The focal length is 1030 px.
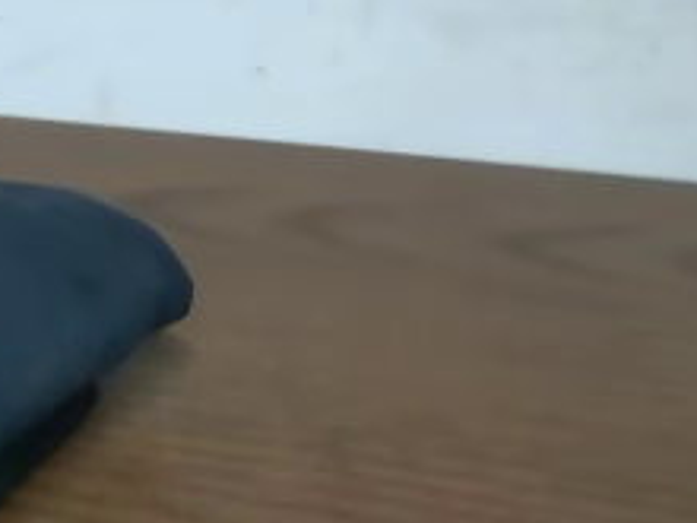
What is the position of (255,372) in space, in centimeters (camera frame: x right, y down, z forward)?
(-3.8, 4.4, 41.1)

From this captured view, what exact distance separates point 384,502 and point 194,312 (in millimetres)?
128

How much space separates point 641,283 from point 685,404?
9.7cm

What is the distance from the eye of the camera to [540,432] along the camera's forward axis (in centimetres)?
41.3

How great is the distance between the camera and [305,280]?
480 millimetres

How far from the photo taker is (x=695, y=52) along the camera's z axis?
0.613 m

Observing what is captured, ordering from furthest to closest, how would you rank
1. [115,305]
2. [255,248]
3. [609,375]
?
[255,248], [609,375], [115,305]

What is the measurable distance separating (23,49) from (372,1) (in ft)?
0.647

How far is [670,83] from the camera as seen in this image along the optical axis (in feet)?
2.036

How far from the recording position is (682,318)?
50.9 centimetres

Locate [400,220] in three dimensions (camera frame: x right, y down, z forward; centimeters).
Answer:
(2.5, -2.1, 55.1)

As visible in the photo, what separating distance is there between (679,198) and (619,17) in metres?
0.111

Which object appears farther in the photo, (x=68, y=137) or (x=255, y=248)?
(x=68, y=137)

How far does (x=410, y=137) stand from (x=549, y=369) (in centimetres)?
21.1

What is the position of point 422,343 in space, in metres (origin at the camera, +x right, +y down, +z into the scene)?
(0.030, 0.035, 0.451)

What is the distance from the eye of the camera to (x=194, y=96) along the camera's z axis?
1.947 feet

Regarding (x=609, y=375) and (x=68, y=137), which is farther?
(x=68, y=137)

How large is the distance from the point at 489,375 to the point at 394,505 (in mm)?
96

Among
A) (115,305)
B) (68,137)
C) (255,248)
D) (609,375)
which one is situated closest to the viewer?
(115,305)

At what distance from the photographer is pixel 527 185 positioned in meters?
0.613

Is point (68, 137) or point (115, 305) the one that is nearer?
point (115, 305)

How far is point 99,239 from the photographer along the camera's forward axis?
344 mm

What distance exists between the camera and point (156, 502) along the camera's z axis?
1.109 feet
